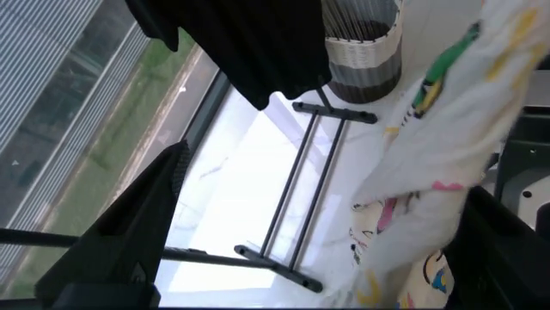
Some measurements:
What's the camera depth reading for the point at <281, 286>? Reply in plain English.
It's roughly 1.26 metres from the lens.

